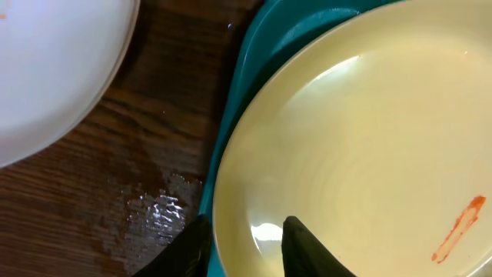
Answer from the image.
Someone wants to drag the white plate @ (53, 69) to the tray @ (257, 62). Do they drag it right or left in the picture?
right

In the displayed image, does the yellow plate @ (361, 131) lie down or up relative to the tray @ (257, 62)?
down

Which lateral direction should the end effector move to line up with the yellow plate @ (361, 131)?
right

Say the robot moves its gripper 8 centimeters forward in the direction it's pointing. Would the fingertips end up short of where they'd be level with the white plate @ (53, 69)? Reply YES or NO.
NO

